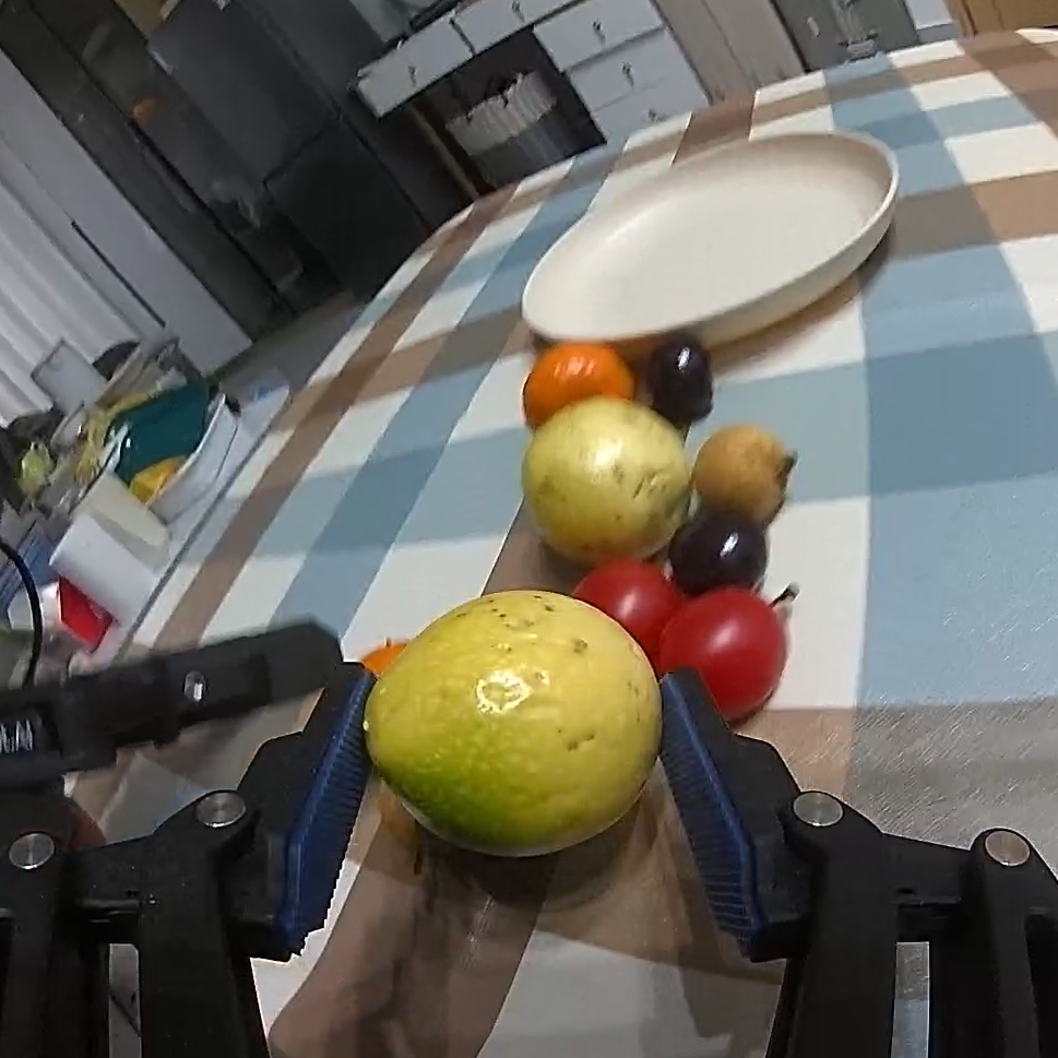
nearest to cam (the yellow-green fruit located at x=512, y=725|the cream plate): the yellow-green fruit
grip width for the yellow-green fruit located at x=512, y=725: 0.048 metres
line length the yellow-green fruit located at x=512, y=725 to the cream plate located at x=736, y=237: 0.291 metres
